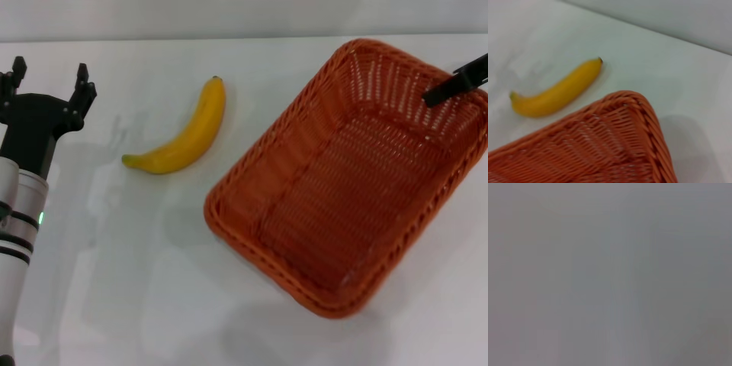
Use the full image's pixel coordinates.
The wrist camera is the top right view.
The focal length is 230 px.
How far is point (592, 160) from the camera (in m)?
0.293
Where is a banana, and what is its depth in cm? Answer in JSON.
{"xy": [556, 92], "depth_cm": 38.6}
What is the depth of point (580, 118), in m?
0.259
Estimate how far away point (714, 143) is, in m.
0.304
